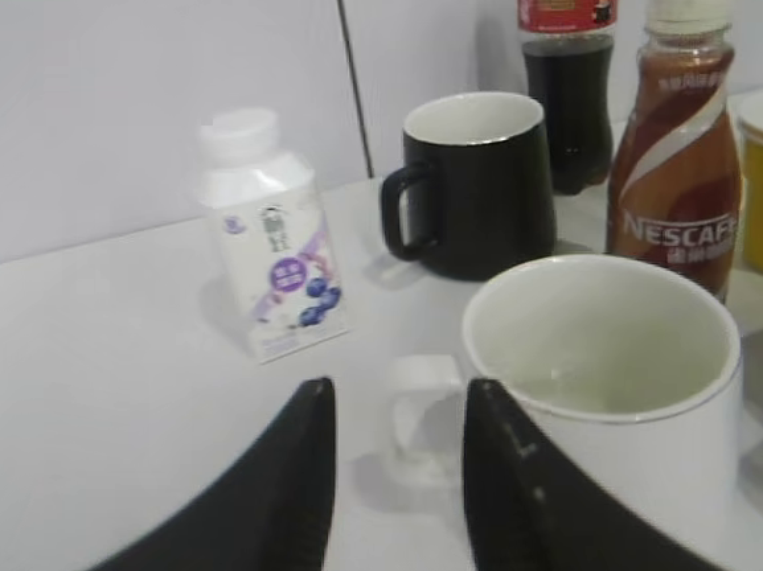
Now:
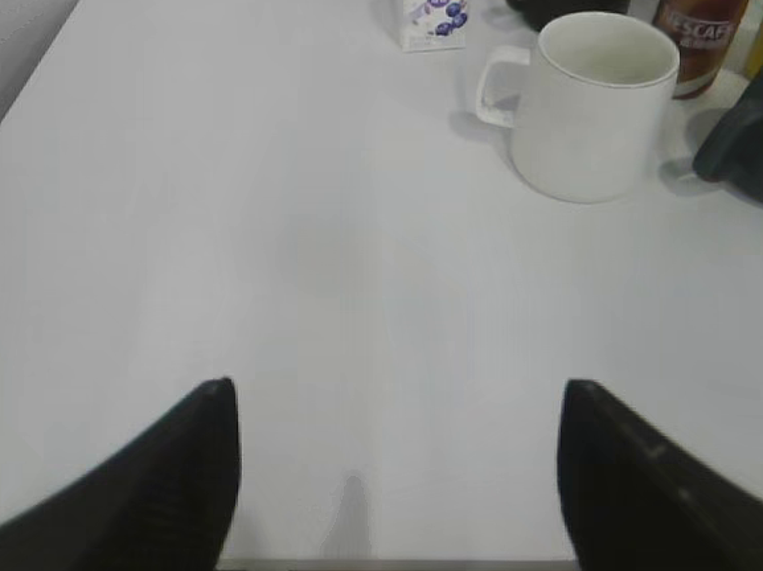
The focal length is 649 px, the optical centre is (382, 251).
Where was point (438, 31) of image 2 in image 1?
[303, 321]
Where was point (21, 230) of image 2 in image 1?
out of view
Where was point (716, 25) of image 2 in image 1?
[712, 224]
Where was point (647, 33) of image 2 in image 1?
[640, 276]
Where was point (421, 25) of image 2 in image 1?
[274, 321]
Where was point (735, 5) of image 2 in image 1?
[728, 192]
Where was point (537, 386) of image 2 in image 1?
out of view
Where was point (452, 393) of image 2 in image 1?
out of view
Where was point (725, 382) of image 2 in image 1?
out of view
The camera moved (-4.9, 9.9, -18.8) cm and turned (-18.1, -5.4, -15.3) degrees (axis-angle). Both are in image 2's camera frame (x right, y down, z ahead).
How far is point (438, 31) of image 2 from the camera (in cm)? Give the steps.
Same point in image 1: (303, 321)
Lens distortion: small
With the camera's turn undone = (303, 321) rotated by (18.1, 5.4, 15.3) degrees = (375, 101)
Disparity in y = 101 - 31 = 70 px
Pixels from centre = 101 - 251 = -150 px
Depth = (focal length * move down - pixels from centre * move ahead) / disparity = (649 * 9.9 - (-150) * (-18.8)) / 70 = (6425.1 - 2820) / 70 = 3605.1 / 70 = 51.5 cm
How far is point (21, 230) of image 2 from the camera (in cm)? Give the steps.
Same point in image 1: out of view, so can't triangulate
Estimated depth ≈ 39.8 cm
